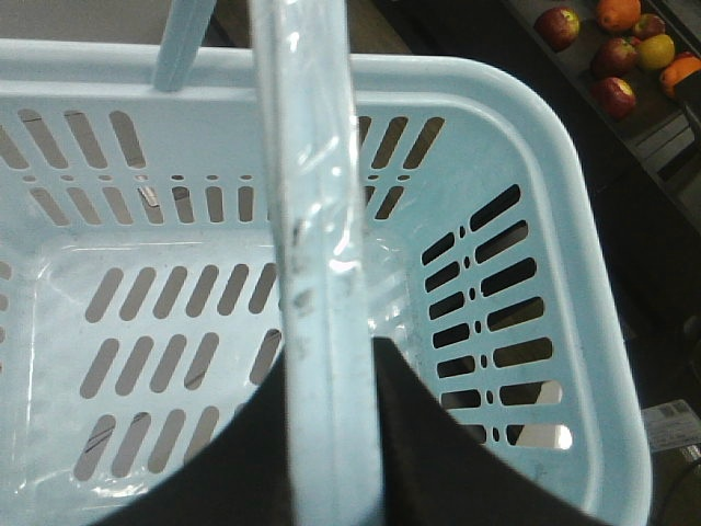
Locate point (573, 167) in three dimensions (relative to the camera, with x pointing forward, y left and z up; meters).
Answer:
(0.213, -0.093, 0.029)

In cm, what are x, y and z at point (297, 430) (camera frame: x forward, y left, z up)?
(7.7, 0.6, -2.7)

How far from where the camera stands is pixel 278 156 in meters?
0.09

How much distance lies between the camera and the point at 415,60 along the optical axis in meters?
0.22

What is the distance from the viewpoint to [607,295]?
0.20 m

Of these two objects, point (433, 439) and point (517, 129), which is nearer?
point (433, 439)

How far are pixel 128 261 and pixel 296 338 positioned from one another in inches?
10.36

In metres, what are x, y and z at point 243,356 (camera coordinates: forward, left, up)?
(0.317, 0.055, -0.068)

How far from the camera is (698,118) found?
391 millimetres

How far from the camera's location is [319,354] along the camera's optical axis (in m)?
0.08

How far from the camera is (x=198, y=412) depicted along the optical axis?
30.1cm

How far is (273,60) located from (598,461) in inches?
7.07

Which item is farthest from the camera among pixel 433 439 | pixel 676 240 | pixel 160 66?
pixel 676 240

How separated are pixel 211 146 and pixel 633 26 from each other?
1.42 m

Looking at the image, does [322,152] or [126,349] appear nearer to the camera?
[322,152]

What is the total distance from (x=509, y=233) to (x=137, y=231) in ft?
0.69

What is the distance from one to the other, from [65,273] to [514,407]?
0.820 ft

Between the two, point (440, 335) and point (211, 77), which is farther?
point (440, 335)

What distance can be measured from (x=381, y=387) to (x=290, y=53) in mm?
58

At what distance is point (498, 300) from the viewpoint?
257 millimetres

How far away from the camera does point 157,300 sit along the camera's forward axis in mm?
317

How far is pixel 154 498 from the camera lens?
2.65 inches

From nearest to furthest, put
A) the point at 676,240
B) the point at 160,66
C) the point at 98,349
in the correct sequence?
1. the point at 160,66
2. the point at 98,349
3. the point at 676,240
